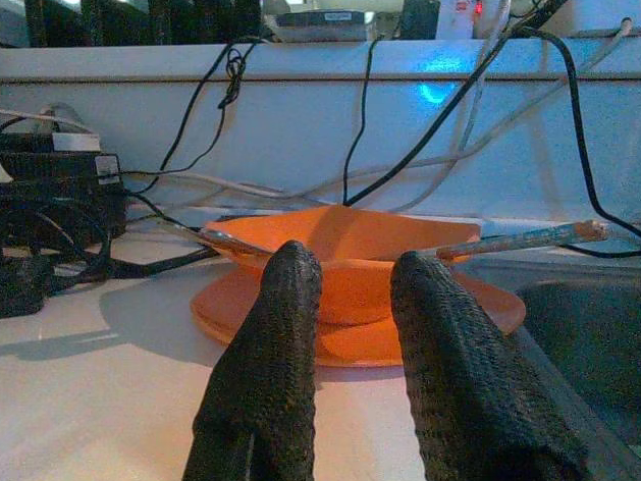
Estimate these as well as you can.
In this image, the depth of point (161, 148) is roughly 54.8 cm.
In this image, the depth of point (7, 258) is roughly 32.9 cm.
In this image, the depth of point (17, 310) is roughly 30.3 cm.
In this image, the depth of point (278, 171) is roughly 52.7 cm.
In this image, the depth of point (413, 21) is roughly 51.4 cm.
